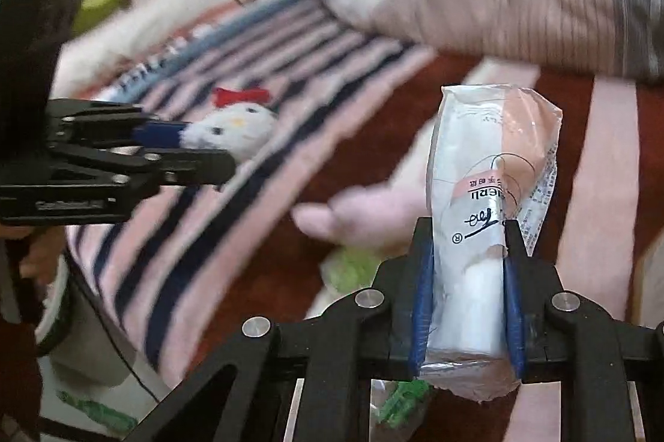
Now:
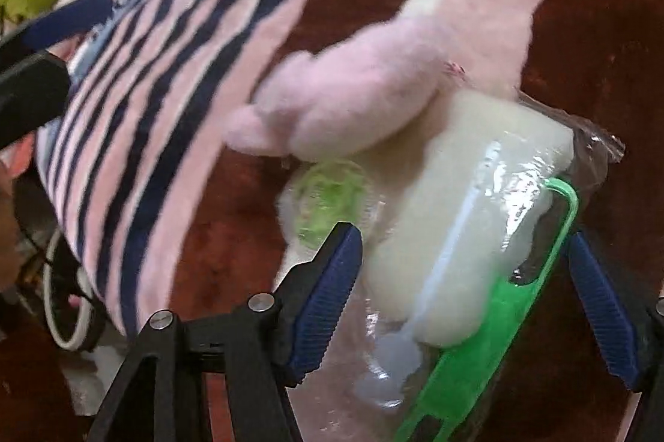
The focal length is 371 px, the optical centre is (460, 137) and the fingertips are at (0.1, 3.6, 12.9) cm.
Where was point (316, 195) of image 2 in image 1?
[346, 268]
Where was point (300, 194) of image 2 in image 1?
[337, 265]
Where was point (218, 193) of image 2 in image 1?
[265, 256]
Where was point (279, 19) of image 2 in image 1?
[313, 148]
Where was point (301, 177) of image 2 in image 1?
[338, 256]
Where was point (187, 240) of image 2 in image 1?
[233, 283]
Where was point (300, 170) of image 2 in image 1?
[337, 252]
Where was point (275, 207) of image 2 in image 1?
[318, 270]
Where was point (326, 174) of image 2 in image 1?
[358, 257]
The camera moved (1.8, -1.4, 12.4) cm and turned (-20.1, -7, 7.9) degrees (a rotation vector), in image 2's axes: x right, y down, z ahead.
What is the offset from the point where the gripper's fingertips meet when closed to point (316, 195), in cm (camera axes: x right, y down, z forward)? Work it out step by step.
In image 1: (346, 268)
Lens distortion: noticeable, but triangulation still works here
With the camera's turn undone = (346, 268) rotated by (20.1, 7, -7.9) degrees = (408, 141)
Shift in x = 408 - 316 = 92 px
Pixels from centre = 408 - 460 = -52 px
Depth = (focal length × move right - pixels from centre × move ahead) / shift = (371 × 1.8 - (-52) × 12.4) / 92 = (667.8 - (-644.8)) / 92 = 1312.6 / 92 = 14.3 cm
Right of the camera ≈ -5.9 cm
Down from the camera ≈ 2.4 cm
From the fingertips = (right, down, depth) - fingertips = (-5.9, 2.4, 14.3) - (0.1, 3.6, 12.9) = (-6.0, -1.2, 1.4) cm
If I closed now, would that point be between the fingertips? no
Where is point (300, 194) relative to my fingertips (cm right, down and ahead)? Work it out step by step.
In image 1: (337, 265)
Lens distortion: noticeable, but triangulation still works here
With the camera's turn undone = (337, 265) rotated by (20.1, 7, -7.9) degrees = (400, 140)
Shift in x = 400 - 300 = 100 px
Pixels from centre = 400 - 460 = -60 px
Depth = (focal length × move right - pixels from centre × move ahead) / shift = (371 × 1.8 - (-60) × 12.4) / 100 = (667.8 - (-744)) / 100 = 1411.8 / 100 = 14.1 cm
Right of the camera ≈ -6.6 cm
Down from the camera ≈ 2.3 cm
From the fingertips = (right, down, depth) - fingertips = (-6.6, 2.3, 14.1) - (0.1, 3.6, 12.9) = (-6.7, -1.3, 1.2) cm
If I closed now, would that point be between the fingertips? no
